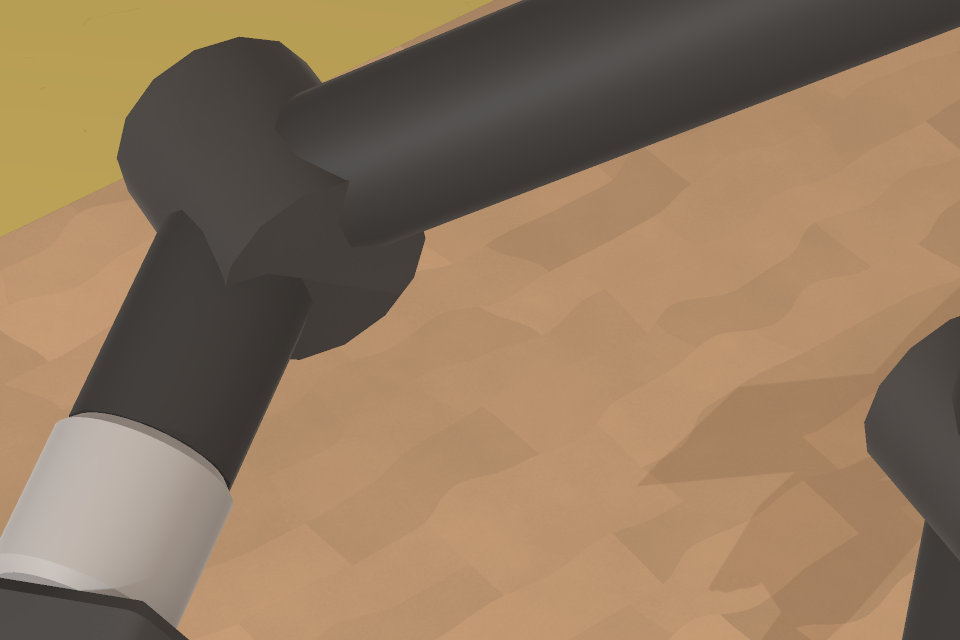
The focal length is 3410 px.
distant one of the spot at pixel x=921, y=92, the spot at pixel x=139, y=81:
the spot at pixel x=139, y=81
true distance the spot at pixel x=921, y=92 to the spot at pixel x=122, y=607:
18.9 inches
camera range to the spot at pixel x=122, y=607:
28.5 inches
